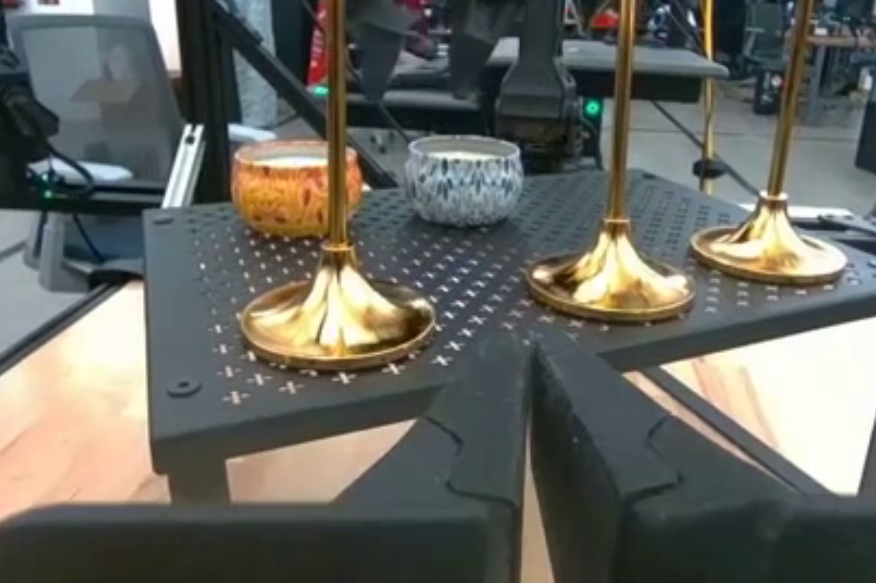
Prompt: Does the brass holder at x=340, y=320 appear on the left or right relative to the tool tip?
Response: Left

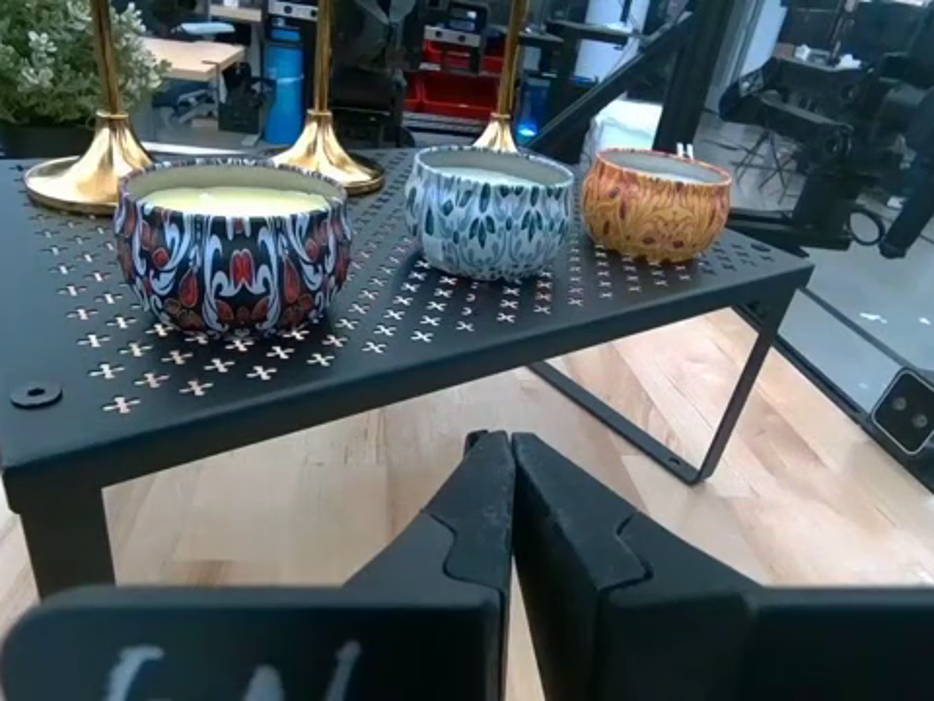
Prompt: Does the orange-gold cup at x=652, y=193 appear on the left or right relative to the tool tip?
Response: Right

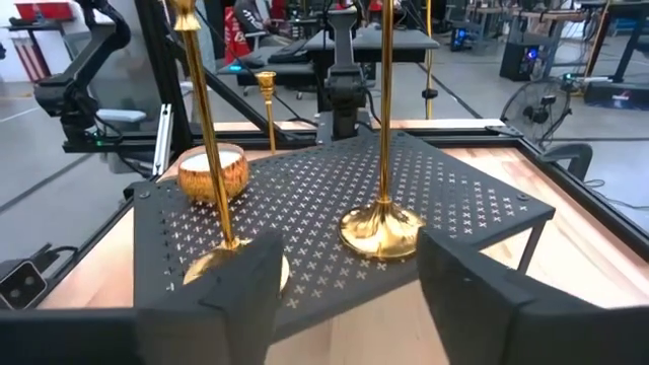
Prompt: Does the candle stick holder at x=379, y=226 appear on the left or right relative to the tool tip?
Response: Right

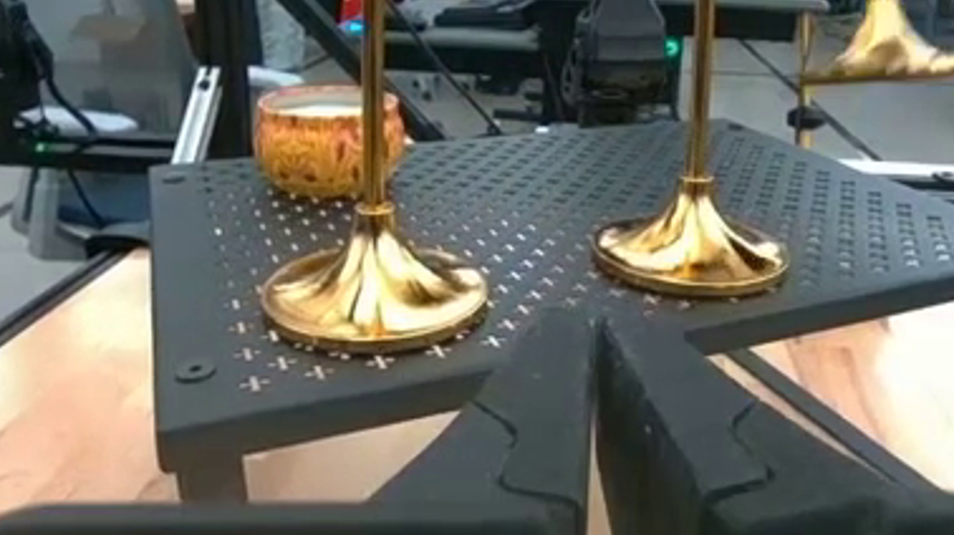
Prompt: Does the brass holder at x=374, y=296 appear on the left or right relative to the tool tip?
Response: Left

